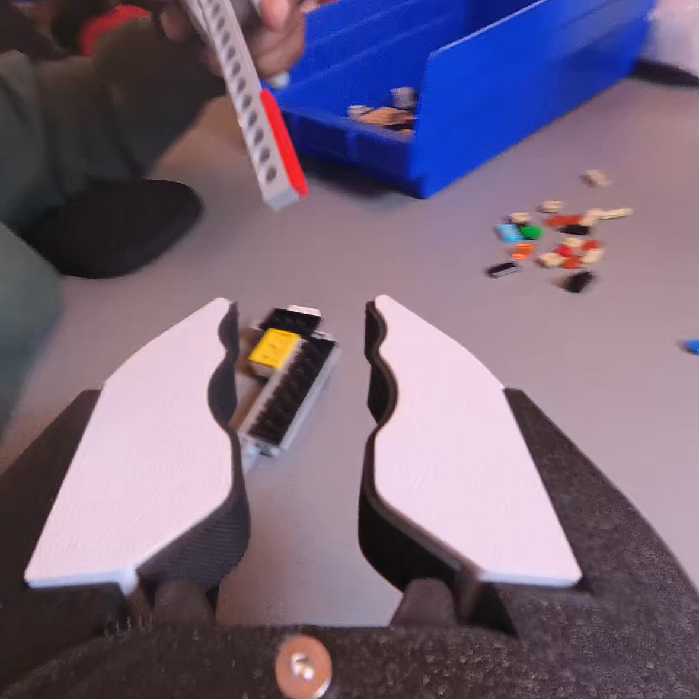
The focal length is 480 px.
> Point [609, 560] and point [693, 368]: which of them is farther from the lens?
Point [693, 368].
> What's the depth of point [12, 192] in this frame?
361mm.
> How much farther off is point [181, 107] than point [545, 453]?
283mm.
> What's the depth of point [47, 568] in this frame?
60mm.
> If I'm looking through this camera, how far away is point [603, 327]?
255mm.
